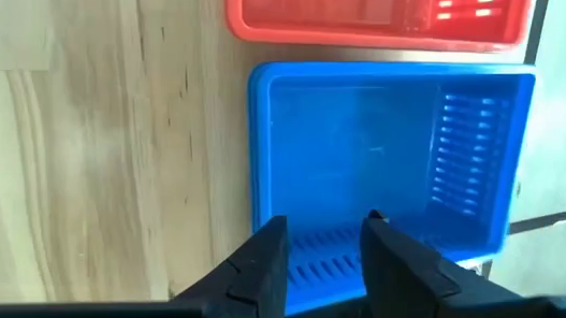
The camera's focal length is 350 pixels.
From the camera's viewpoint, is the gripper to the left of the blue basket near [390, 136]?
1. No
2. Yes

2

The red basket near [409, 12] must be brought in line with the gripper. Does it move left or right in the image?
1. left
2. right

1

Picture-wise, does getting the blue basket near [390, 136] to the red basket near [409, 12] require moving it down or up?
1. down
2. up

2

